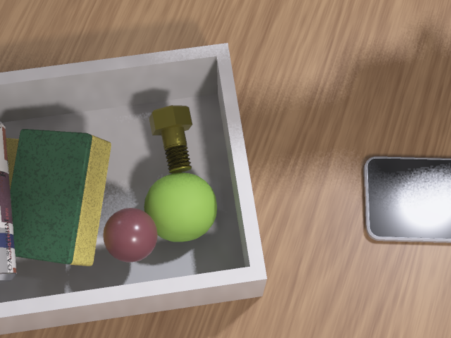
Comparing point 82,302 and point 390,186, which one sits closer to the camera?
point 82,302

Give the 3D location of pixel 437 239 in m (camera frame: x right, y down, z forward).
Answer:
(0.180, 0.060, 0.627)

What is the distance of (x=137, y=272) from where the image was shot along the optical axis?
24.50 inches

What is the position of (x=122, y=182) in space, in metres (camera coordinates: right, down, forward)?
(-0.091, 0.012, 0.649)

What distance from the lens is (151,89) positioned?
0.651m

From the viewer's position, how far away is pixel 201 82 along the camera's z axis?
65.2 cm

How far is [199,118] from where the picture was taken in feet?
2.197

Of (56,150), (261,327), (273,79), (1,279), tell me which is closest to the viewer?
(1,279)

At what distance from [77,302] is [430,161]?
12.82 inches

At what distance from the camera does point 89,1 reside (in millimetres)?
714

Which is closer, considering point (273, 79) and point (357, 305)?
point (357, 305)

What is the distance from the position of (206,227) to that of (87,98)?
0.526 ft

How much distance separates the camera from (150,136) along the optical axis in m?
0.664

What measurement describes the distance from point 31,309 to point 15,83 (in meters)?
0.187

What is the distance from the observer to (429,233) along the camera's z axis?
0.628m

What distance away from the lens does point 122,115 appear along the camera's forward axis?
67.1 cm

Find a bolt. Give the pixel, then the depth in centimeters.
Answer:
(173, 134), 59.7 centimeters

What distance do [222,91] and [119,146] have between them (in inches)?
4.64
